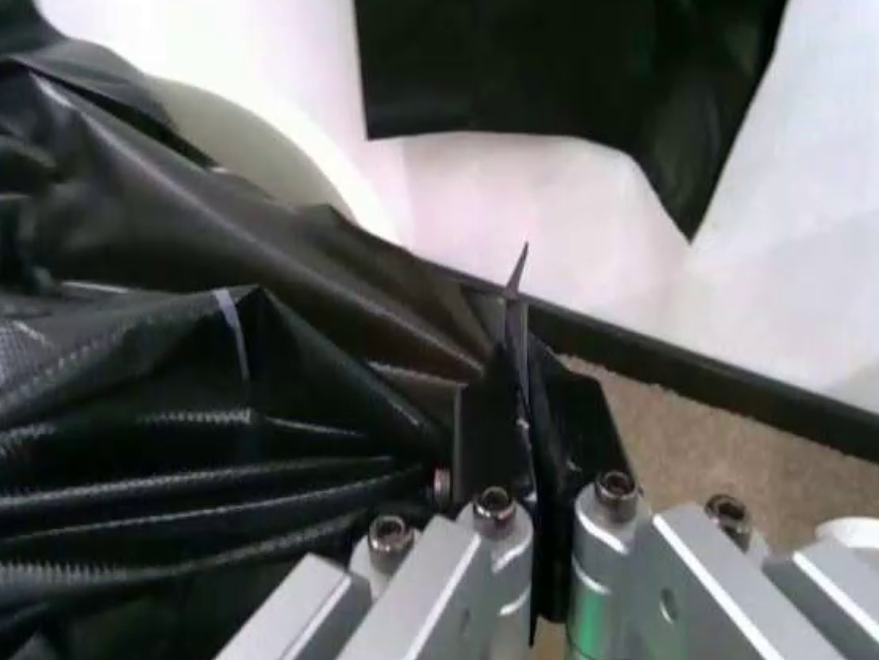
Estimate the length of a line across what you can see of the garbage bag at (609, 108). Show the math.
Physical size ≈ 27.1 cm
Endpoints: (365, 108), (745, 108)
Apparent size = 745 - 365 = 380 px
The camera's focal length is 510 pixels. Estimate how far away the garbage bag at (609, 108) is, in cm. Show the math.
Depth = focal length × physical size / apparent size = 510 × 27.1 / 380 = 36.4 cm
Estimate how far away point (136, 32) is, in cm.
48.5
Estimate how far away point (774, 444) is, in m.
0.550
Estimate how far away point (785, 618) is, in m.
0.064
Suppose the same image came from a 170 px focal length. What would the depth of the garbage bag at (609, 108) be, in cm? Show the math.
Depth = focal length × physical size / apparent size = 170 × 27.1 / 380 = 12.1 cm
